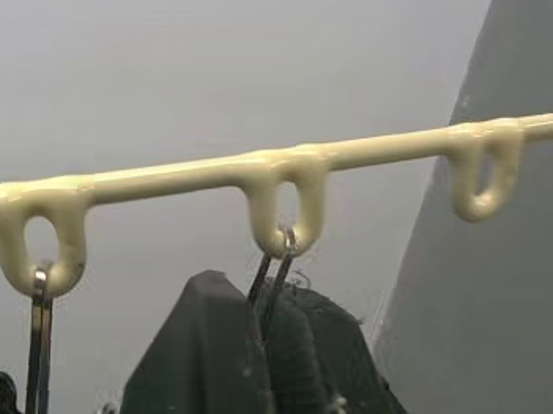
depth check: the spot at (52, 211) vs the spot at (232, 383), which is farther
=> The spot at (52, 211) is farther.
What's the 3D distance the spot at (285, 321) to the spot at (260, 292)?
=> Somewhere around 0.014 m.
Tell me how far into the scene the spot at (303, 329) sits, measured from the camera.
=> Depth: 0.080 m.
